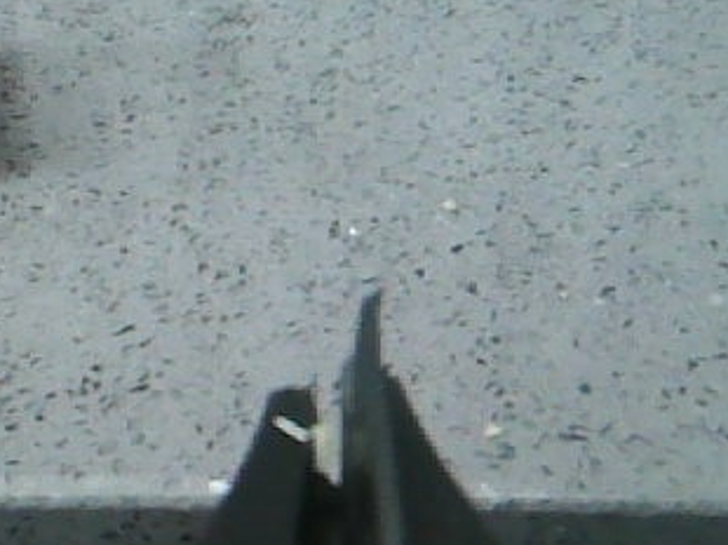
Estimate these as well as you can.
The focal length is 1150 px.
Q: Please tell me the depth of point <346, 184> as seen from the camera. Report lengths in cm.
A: 23.1
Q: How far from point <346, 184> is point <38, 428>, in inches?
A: 3.1
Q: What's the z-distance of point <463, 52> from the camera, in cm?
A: 26.9
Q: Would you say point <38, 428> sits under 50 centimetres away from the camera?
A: yes
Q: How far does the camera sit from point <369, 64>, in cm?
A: 26.6
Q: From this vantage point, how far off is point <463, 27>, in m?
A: 0.279
